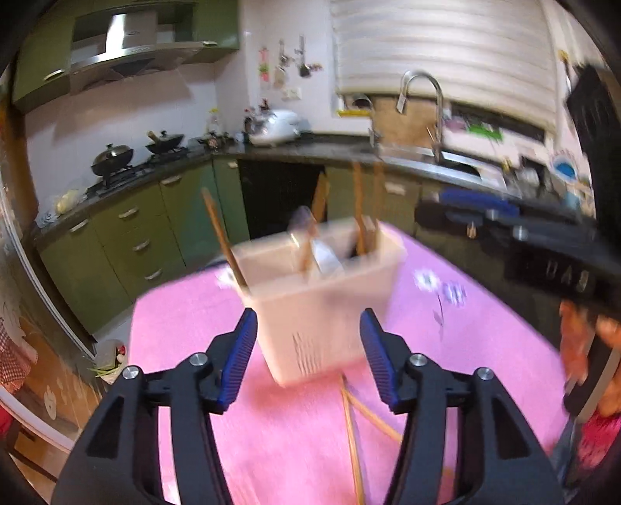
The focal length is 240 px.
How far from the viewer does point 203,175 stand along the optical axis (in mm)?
1411

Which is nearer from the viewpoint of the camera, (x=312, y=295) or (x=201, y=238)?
(x=312, y=295)

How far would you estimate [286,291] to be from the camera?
0.166 metres

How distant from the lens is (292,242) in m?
0.221

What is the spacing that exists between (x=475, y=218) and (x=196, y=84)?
2.324 m

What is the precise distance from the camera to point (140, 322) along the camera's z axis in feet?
1.083

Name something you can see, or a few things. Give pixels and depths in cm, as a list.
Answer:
- white plastic utensil caddy (321, 295): 18.1 cm
- pink flower-print tablecloth (271, 446): 18.8 cm

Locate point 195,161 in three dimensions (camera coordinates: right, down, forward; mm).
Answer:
(-717, -598, 1326)

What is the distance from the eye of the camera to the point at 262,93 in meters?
1.558

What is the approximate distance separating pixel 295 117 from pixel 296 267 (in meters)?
1.392

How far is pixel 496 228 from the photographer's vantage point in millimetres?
77

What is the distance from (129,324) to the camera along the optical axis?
3.867ft

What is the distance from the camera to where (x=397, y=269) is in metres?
0.199

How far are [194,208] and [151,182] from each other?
365 millimetres

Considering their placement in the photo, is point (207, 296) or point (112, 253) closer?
point (207, 296)

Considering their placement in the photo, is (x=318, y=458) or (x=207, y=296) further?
(x=207, y=296)

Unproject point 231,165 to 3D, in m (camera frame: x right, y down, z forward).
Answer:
(-0.467, -0.545, 1.330)

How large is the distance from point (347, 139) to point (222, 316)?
1394 millimetres
